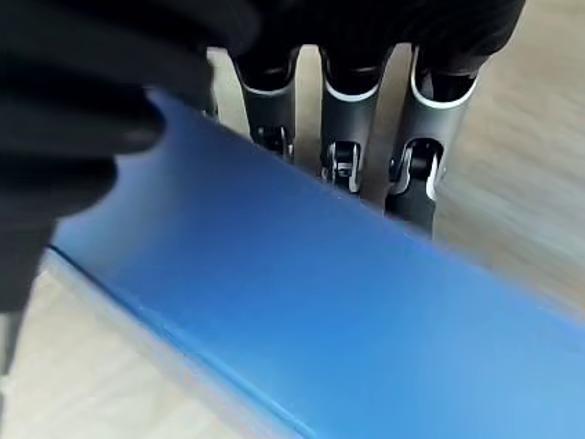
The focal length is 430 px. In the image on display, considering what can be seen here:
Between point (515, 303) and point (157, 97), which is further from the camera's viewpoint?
point (157, 97)

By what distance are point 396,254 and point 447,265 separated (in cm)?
1.0

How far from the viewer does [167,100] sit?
11.5 centimetres

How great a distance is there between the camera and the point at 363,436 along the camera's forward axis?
7.9 cm

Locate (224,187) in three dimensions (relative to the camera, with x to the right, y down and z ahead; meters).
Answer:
(-0.015, -0.007, 0.098)

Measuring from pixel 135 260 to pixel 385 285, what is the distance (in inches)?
2.10

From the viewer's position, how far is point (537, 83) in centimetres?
15.5

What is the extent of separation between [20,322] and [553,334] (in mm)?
94

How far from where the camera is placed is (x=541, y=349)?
0.08 meters

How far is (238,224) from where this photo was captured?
93 millimetres

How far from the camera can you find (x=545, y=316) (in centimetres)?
8.1

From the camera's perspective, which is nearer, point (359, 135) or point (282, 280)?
point (282, 280)

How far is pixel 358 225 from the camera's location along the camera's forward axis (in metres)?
0.10

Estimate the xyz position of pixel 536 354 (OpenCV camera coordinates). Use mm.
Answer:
(42, 24, 78)

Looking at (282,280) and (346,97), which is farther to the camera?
(346,97)

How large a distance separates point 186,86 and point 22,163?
0.02m

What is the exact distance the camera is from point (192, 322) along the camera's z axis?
8.6 cm

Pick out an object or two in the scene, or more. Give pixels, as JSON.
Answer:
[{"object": "blue slab", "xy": [382, 354]}]
